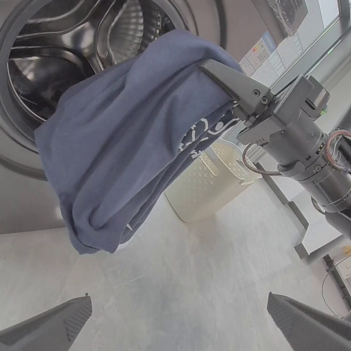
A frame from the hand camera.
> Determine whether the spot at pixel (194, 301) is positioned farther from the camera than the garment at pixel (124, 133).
yes
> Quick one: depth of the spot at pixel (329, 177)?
approx. 16cm
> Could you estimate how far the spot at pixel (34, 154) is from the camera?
approx. 31cm
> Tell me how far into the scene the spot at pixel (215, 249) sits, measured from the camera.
approx. 89cm
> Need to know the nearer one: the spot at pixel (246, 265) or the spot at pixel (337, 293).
the spot at pixel (246, 265)
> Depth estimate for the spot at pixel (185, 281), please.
approx. 66cm
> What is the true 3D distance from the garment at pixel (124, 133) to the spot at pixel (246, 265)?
approx. 103cm
